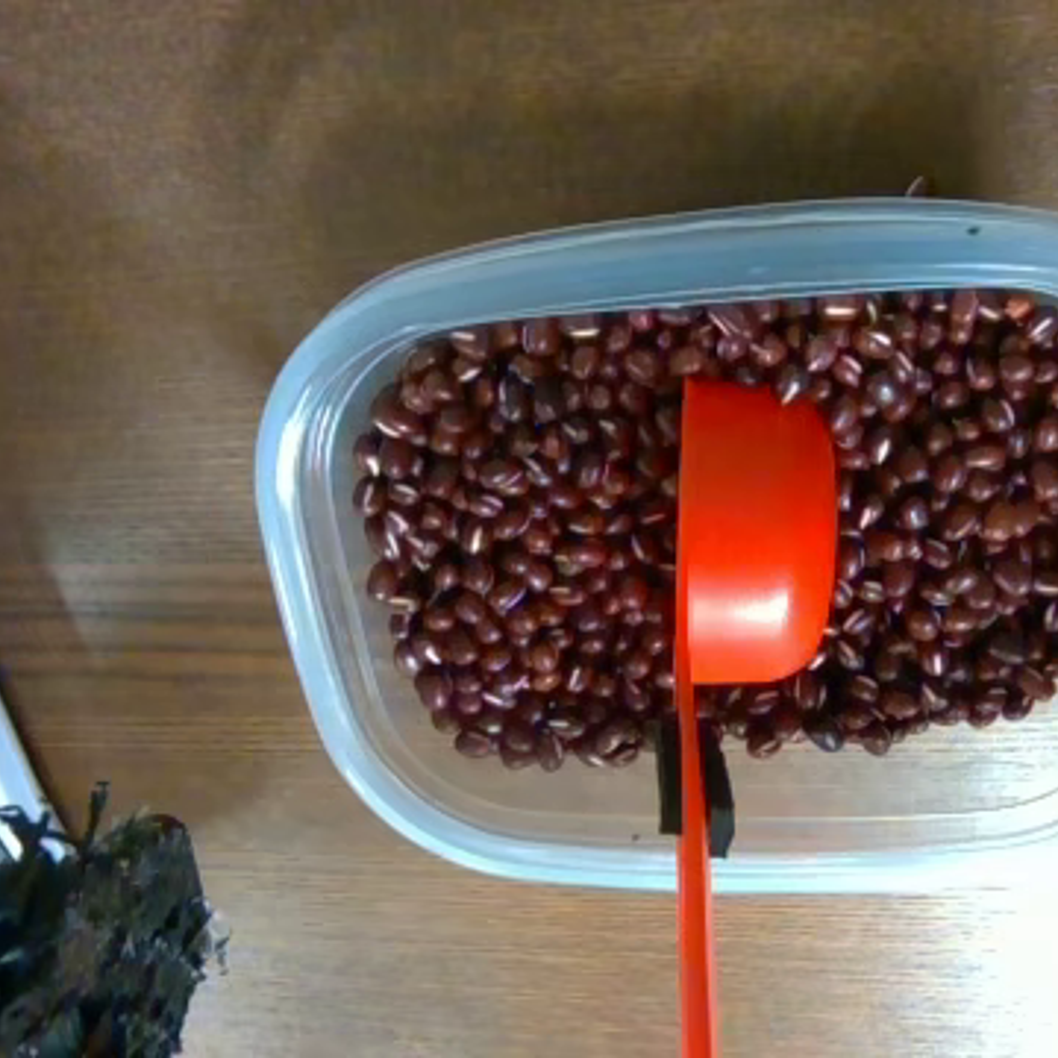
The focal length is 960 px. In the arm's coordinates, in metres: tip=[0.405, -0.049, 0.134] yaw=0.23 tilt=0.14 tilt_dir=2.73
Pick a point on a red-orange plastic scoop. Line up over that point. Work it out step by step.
Red-orange plastic scoop: pixel (756, 504)
Where the gripper would land: (717, 580)
Offset right in the image ≈ 0.006 m
Offset up in the image ≈ 0.012 m
Image right, in the arm's axes = (cos(yaw), sin(yaw)) = (cos(0.23), sin(0.23)) = (0.974, 0.228)
Image up, in the arm's axes = (-sin(yaw), cos(yaw)) = (-0.228, 0.974)
Move = offset right · image right + offset up · image up = 0.006 · (0.974, 0.228) + 0.012 · (-0.228, 0.974) = (0.003, 0.013) m
Goal = tip + move = (0.405, -0.049) + (0.003, 0.013) = (0.408, -0.036) m
Distance to move = √(0.003² + 0.013²) = 0.013 m
Lined up to begin with (within 0.02 m)? 0.013 < 0.02, so yes
